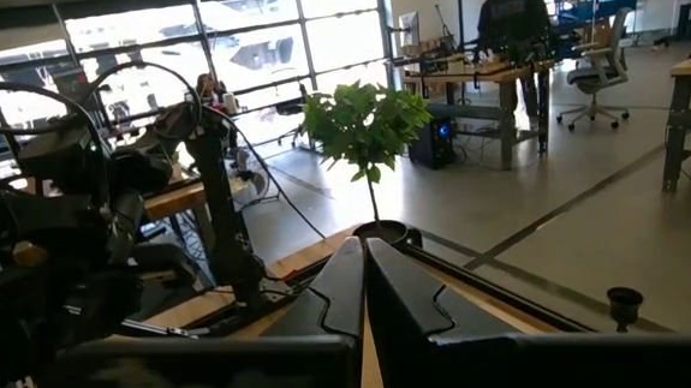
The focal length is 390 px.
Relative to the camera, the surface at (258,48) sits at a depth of 473.3 centimetres.
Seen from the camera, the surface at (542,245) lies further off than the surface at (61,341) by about 204.3 centimetres.
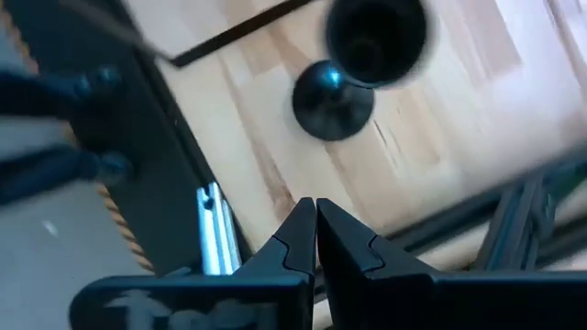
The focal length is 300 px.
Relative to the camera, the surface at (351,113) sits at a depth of 23.8 centimetres.
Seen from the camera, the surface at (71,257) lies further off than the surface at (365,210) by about 85.5 centimetres.
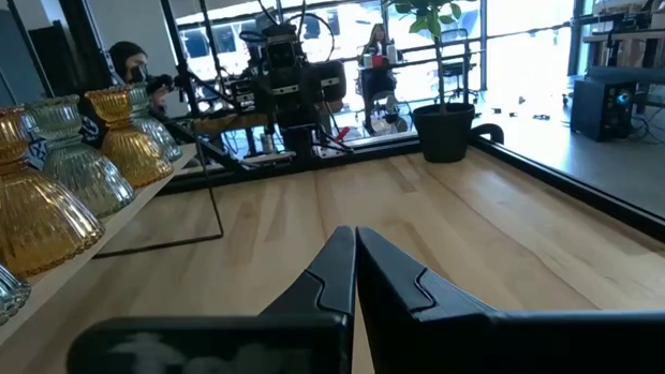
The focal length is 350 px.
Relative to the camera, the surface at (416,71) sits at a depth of 381.1 centimetres.
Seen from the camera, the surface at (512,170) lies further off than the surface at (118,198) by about 33.0 centimetres.
